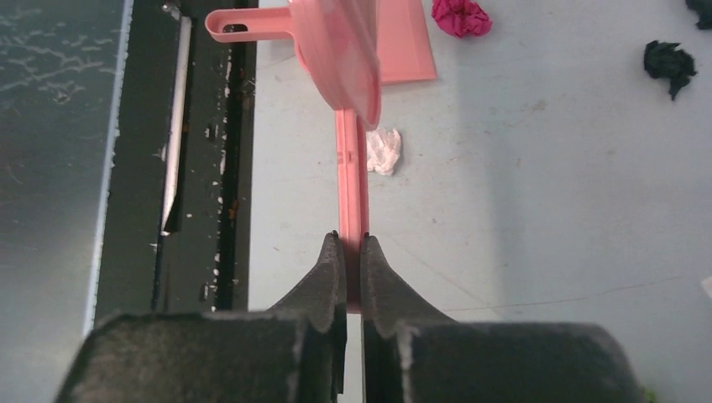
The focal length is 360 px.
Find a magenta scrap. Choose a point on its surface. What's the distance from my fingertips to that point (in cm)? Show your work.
Where the fingertips would meet: pixel (355, 242), depth ≈ 14.9 cm
Magenta scrap: pixel (460, 17), depth ≈ 32.5 cm
Ahead = object depth − fingertip depth = 32.5 − 14.9 = 17.6 cm
Right of the fingertips ≈ 9.3 cm
Down from the fingertips ≈ -18.4 cm
Distance = √(ahead² + right² + down²) = √(17.6² + 9.3² + (-18.4)²) = 27.1 cm
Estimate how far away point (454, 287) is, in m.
0.30
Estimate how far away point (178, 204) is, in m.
0.35
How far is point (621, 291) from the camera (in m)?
0.29
